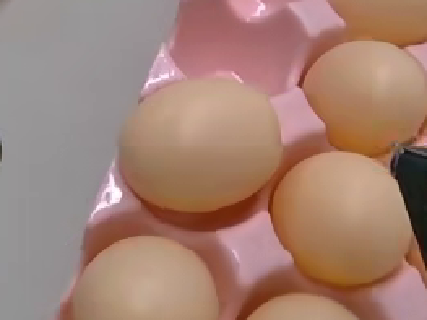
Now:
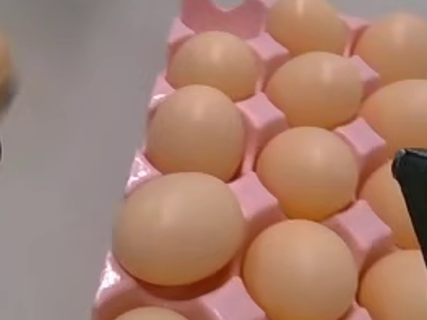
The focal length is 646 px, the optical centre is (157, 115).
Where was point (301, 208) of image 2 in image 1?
[352, 139]
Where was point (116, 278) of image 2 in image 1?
[117, 196]
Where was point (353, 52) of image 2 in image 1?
out of view
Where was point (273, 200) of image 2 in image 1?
[320, 125]
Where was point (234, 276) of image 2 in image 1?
[261, 211]
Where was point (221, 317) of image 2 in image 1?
[239, 259]
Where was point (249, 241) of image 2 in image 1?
[284, 170]
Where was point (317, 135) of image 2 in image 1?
[383, 53]
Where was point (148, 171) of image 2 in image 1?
[172, 73]
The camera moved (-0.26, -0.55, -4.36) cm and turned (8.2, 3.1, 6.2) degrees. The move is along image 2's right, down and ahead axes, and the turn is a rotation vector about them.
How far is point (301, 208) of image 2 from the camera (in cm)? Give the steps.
Same point in image 1: (352, 139)
Lens distortion: small
Without the rotation = (352, 139) rotated by (-8.2, -3.1, -6.2) degrees = (323, 212)
Parallax in x = 323 - 301 = 22 px
Pixels from centre = 323 - 157 = 166 px
Depth = (focal length * move right - pixels from centre * move ahead) / parallax = (646 * (-0.26) - 166 * (-4.36)) / 22 = (-167.96 - (-723.76)) / 22 = 555.8 / 22 = 25.3 cm
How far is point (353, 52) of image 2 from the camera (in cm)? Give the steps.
Same point in image 1: out of view, so can't triangulate
Depth by eye ~ 33.1 cm
